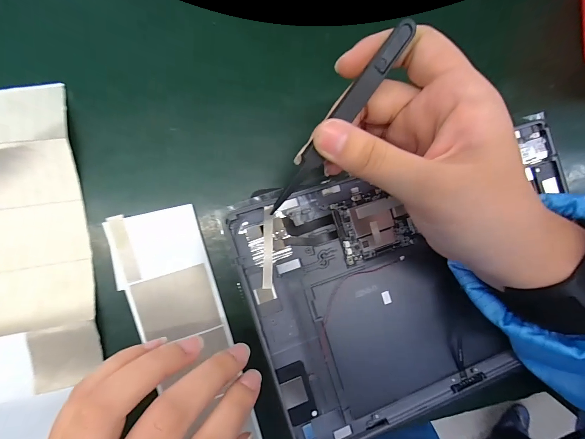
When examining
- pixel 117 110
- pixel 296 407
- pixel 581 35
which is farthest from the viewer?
pixel 581 35

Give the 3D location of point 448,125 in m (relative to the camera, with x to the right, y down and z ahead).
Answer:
(0.070, -0.042, 0.131)

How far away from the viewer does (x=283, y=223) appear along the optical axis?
19.4 centimetres

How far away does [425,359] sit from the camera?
0.21 m

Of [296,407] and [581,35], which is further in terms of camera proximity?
[581,35]

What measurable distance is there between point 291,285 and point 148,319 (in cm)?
9.9

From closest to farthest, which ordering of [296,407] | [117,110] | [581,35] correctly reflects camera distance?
[296,407] → [117,110] → [581,35]

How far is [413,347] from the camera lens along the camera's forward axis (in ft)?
0.69

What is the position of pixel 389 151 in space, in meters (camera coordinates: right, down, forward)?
(0.043, -0.030, 0.131)

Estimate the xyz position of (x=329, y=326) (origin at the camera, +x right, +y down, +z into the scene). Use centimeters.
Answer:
(2.5, 7.2, 19.7)

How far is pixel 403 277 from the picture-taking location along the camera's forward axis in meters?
0.21

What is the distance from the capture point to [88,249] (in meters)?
0.20

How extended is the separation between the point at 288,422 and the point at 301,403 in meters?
0.01

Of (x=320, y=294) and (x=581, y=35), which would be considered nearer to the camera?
(x=320, y=294)

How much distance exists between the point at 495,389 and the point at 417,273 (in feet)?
0.45

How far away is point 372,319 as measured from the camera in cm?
20.4

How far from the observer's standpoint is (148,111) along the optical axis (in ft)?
0.70

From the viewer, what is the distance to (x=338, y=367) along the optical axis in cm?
19.6

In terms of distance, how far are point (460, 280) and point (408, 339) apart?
56 mm

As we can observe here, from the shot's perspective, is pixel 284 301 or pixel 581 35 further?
pixel 581 35

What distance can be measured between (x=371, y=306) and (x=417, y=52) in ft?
0.51

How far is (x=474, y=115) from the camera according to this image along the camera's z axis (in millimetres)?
126

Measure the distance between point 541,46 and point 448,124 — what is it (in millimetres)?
279
